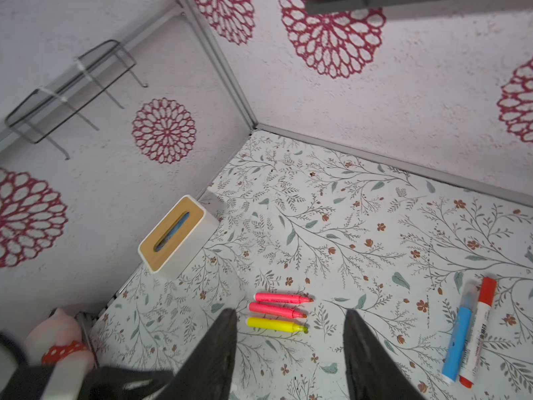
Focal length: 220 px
Would a small pan to the left move the blue pen at (x=462, y=324) closer to the edge of the picture?
(A) no (B) yes
B
Which way should the blue pen at (x=462, y=324) slide to get farther from the centre of the photo, left or right?
(A) right (B) left
A
